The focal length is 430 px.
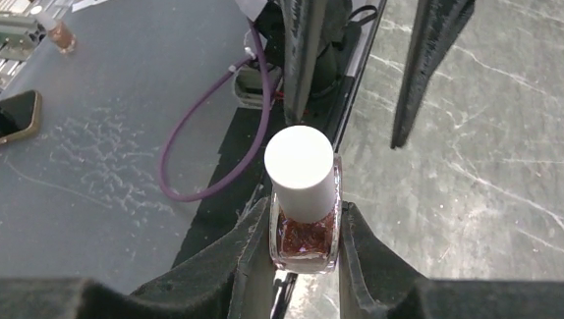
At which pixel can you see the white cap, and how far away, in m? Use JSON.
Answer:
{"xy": [299, 162], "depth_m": 0.096}

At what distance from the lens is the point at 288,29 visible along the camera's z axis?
144mm

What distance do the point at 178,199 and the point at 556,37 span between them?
1.528ft

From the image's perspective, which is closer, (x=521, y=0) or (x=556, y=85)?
(x=556, y=85)

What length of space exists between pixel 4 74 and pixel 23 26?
0.079m

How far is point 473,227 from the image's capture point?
38.3 cm

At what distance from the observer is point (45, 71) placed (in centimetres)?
65.6

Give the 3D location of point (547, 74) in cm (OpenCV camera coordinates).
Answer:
(29.3, -9.4, 44.0)

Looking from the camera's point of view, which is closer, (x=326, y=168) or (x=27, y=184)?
(x=326, y=168)

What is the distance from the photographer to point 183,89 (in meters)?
0.562

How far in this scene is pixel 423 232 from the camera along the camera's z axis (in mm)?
394

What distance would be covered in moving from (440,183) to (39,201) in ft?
1.512

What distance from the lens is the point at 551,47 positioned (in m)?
0.455

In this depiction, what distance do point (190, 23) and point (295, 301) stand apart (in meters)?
0.425

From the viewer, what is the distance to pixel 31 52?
69.0 cm

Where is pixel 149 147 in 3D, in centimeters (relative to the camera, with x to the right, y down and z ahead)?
(-15.7, -1.4, 52.8)

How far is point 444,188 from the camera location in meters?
0.409

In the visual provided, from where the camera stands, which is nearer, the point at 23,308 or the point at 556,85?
the point at 23,308
